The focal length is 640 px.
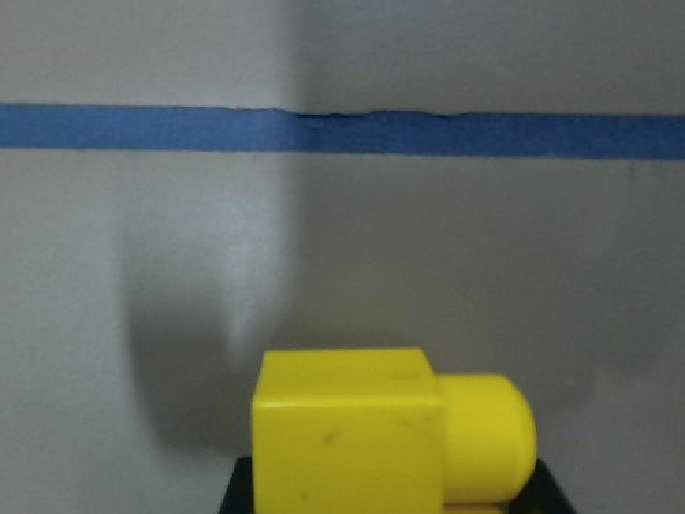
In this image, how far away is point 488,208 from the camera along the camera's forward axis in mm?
154

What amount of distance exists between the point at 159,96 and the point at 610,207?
110 mm

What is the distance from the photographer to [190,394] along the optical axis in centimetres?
16.5

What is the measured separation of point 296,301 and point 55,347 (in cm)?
6.1

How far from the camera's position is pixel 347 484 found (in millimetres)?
125

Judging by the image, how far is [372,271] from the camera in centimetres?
15.7

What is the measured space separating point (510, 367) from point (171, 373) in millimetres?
87

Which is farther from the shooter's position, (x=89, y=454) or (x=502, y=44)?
(x=89, y=454)

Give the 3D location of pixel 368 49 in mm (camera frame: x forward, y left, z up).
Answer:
(144, -6, 47)

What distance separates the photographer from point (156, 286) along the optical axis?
157 mm

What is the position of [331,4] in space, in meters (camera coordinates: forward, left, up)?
(0.142, 0.002, 0.056)

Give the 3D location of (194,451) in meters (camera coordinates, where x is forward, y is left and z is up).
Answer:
(0.169, 0.039, -0.051)

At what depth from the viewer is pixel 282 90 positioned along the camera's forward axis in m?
0.147

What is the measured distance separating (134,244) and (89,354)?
31 mm

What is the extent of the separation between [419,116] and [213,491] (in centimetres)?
11.2

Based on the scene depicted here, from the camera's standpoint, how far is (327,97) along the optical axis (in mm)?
147

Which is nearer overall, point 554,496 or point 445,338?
point 554,496

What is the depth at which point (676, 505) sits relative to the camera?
17.5 cm

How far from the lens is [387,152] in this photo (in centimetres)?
15.0

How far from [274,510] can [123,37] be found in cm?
10.6
